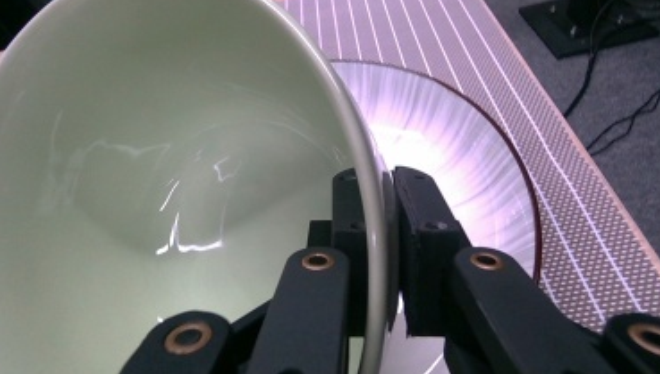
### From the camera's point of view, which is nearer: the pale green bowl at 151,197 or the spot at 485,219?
spot at 485,219

